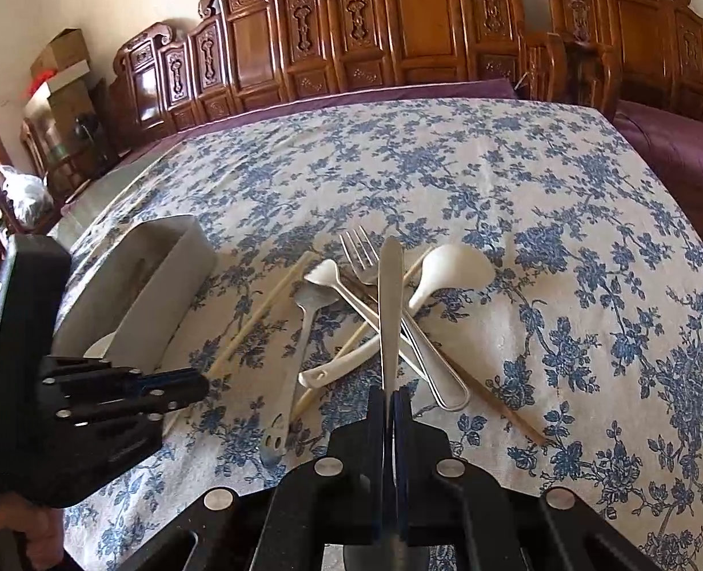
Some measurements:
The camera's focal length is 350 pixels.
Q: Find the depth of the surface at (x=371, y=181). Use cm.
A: 39.4 centimeters
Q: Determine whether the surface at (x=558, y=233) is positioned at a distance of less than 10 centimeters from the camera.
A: no
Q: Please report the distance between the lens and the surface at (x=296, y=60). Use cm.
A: 119.0 centimeters
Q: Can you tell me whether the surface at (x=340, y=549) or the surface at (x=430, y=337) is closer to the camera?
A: the surface at (x=340, y=549)
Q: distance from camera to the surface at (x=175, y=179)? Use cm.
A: 59.9 centimeters
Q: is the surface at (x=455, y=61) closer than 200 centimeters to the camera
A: yes
